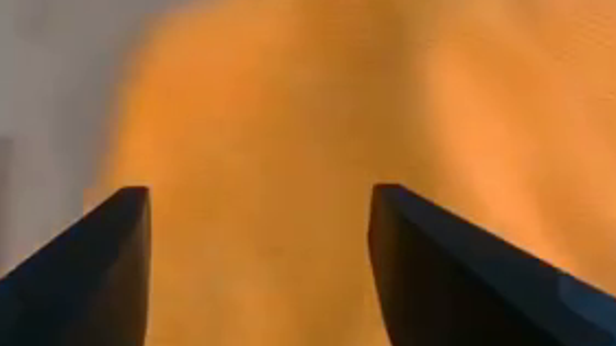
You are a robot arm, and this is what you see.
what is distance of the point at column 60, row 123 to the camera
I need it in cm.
21.8 cm.

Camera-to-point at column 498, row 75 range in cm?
19.8 cm.

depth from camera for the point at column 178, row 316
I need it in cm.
19.2 cm.

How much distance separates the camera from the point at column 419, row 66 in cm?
20.0 cm.

